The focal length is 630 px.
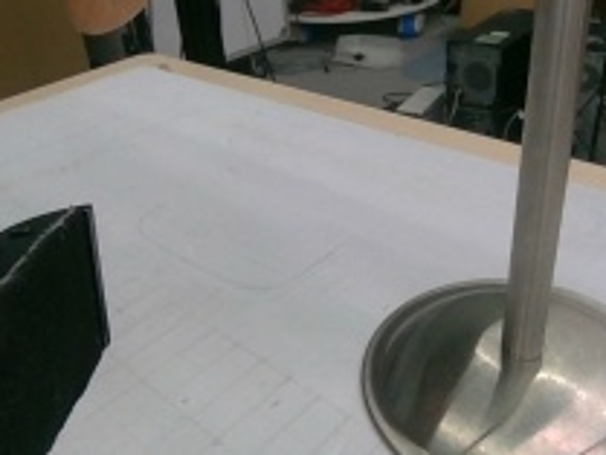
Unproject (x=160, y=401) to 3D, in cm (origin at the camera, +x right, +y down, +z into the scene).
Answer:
(-6.9, 8.5, 30.9)

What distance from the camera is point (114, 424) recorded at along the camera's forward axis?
0.30 meters

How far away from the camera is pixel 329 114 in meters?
0.61

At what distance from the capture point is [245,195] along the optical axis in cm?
47.7

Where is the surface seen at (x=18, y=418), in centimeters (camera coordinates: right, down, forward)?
(-3.3, 2.2, 7.3)

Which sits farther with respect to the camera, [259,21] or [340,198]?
[259,21]

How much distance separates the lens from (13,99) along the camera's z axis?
71.5 centimetres

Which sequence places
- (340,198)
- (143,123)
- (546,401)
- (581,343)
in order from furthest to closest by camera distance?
(143,123) > (340,198) > (581,343) > (546,401)

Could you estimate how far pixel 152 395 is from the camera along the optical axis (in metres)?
0.31

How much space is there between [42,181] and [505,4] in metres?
2.43

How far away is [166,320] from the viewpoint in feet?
1.19

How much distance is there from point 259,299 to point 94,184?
0.22 m

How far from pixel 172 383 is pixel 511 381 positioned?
165 mm

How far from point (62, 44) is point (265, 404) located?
206.4 cm

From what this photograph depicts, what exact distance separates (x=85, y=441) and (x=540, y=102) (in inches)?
9.58

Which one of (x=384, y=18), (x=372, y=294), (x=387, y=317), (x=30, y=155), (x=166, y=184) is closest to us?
(x=387, y=317)

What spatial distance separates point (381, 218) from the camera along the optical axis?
43.1cm

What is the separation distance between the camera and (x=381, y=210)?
1.447 feet

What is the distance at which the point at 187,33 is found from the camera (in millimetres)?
1535

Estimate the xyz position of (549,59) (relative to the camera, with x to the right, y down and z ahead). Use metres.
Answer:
(0.083, -0.057, 0.209)

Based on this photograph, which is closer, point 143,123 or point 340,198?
point 340,198

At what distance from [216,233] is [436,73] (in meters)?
2.28

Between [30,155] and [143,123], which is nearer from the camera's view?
[30,155]
